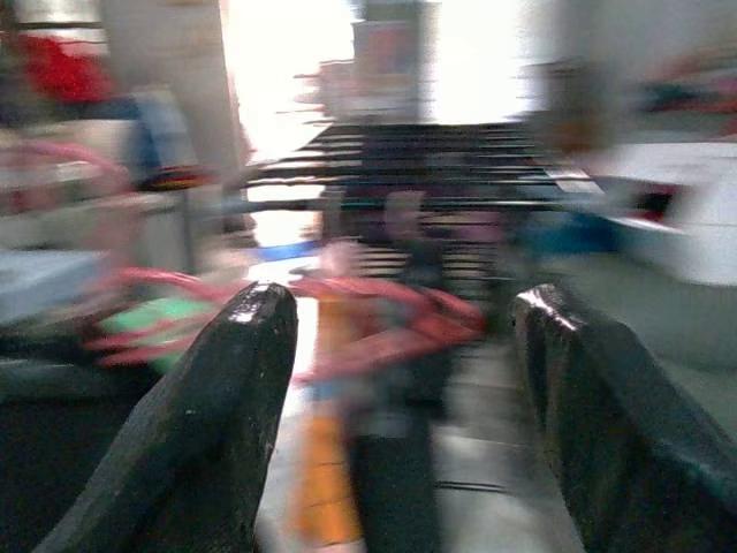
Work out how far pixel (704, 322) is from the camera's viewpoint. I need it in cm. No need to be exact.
The depth is 89cm.
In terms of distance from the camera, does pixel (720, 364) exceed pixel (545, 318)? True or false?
True
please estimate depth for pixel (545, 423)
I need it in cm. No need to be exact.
Pixel (545, 423) sits about 8cm away.
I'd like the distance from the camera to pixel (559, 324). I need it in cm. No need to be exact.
Around 8cm.
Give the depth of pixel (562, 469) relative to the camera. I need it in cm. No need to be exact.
The camera is 8cm from pixel (562, 469).
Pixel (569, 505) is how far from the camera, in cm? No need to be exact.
Depth: 7cm.
